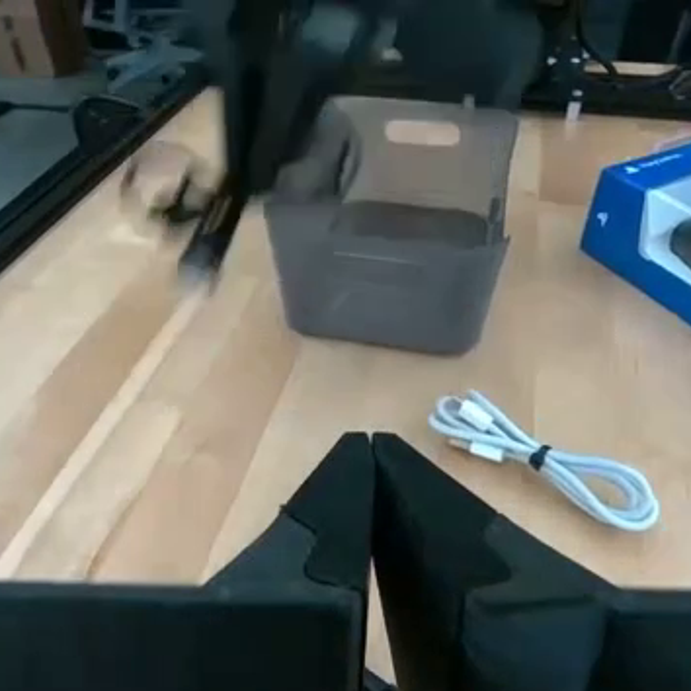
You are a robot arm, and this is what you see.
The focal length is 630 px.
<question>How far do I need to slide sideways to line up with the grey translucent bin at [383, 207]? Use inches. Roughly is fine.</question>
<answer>Should be 2 inches right.</answer>
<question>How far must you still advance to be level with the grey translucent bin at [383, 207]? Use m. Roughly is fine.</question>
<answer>Roughly 0.42 meters ahead of the tips.</answer>
